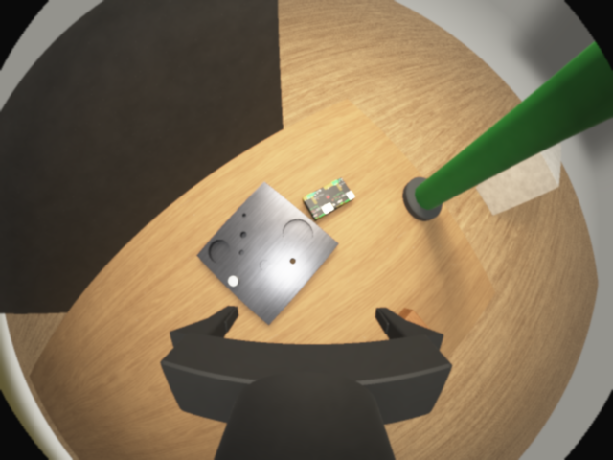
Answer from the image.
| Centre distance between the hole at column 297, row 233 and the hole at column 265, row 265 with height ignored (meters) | 0.07 |
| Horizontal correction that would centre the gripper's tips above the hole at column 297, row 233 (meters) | 0.10 |
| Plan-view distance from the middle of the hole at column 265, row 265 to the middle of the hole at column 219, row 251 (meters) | 0.08 |
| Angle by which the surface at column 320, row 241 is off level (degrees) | 0 |
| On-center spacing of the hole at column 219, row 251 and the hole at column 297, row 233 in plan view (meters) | 0.13 |
